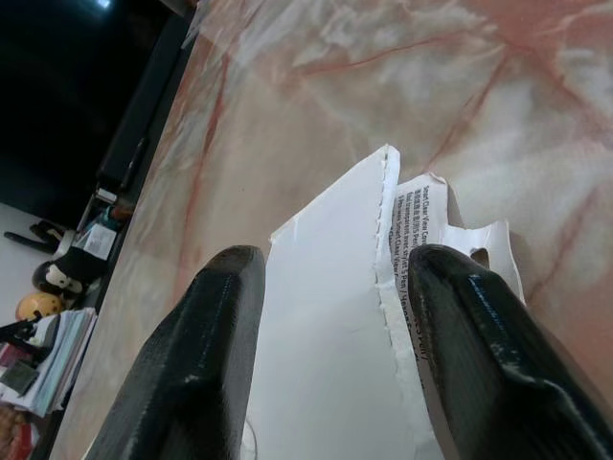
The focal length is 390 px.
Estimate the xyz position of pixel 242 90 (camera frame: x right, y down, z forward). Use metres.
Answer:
(-0.058, -0.118, 0.334)

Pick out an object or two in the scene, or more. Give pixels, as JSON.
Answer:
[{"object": "torn white paper wrapper", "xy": [330, 327]}]

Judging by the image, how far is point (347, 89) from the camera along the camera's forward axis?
21.1 centimetres

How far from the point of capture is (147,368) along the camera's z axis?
0.06 metres

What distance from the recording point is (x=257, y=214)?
0.744 ft

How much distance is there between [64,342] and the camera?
2.801 ft

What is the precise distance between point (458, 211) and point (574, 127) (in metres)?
0.04

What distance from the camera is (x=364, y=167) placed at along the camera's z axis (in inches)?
6.47

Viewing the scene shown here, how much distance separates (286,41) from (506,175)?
0.24 m

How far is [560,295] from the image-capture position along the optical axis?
9.6 cm

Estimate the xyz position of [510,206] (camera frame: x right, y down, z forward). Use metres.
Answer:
(0.060, -0.006, 0.116)

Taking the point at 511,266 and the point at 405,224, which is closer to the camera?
the point at 511,266

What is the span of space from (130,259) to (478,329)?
1.201 ft

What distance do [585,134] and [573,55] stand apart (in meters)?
0.03

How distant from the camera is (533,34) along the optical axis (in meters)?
0.14

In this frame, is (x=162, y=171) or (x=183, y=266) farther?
(x=162, y=171)

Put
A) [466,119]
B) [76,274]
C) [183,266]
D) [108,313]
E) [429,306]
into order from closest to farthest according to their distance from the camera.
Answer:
[429,306], [466,119], [183,266], [108,313], [76,274]

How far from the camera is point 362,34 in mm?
224
